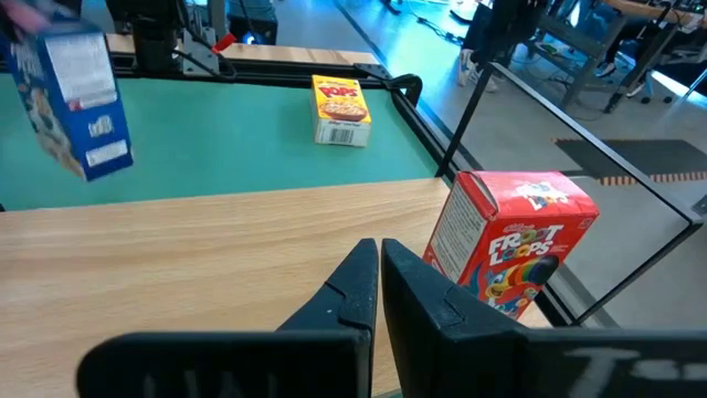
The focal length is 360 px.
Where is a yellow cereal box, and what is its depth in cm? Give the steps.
Pixel: (343, 117)
Edges: (314, 111), (368, 111)
Span in pixels = 368 - 314 = 54 px
Actual span ~ 7.5 cm
Depth = focal length * actual span / span in pixels = 360 * 7.5 / 54 = 50.0 cm
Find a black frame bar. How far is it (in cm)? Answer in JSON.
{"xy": [550, 304], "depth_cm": 34.3}
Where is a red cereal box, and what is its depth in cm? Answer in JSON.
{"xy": [516, 219], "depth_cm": 18.9}
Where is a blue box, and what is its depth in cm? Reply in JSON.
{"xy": [57, 59], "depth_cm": 23.7}
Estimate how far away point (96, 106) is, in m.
0.272
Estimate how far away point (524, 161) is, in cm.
221.9
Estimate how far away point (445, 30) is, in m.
3.786
